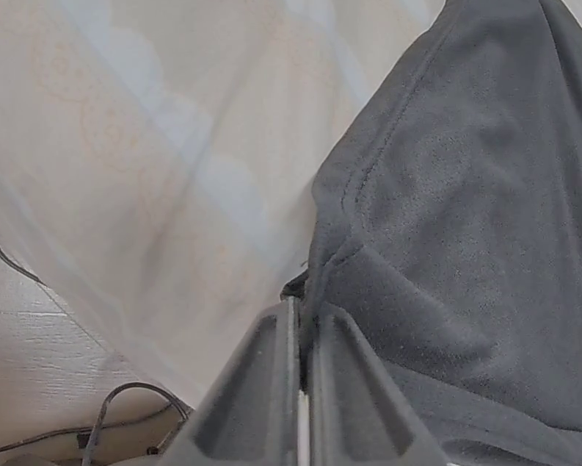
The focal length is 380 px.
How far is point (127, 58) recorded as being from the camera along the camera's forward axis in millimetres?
109

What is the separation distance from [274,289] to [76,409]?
1.552 ft

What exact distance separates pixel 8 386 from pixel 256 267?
48.8 cm

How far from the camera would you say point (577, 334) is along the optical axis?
0.625 ft

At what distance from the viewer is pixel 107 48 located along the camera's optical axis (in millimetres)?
107

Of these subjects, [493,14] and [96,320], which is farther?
[493,14]

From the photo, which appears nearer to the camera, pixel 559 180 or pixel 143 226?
pixel 143 226

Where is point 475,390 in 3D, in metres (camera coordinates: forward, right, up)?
(0.156, 0.077, -0.071)

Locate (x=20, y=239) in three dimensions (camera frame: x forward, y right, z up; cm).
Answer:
(15.5, -12.0, -0.9)

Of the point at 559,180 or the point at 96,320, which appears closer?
the point at 96,320

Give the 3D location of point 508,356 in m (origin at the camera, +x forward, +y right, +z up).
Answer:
(0.163, 0.096, -0.061)

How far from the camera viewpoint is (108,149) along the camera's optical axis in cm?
11.0

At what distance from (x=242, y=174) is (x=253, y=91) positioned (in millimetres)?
31

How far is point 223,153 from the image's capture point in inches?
4.78

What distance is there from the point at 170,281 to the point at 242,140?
52 mm

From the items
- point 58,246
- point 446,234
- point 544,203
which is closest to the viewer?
point 58,246

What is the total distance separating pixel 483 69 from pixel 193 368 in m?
0.198

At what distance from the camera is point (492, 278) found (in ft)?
0.533

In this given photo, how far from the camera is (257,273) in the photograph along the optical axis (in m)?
0.126

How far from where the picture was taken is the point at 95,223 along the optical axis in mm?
117

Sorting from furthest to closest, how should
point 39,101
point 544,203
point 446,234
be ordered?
point 544,203
point 446,234
point 39,101

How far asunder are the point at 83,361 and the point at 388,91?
1.615ft

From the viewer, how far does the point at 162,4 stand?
114 millimetres
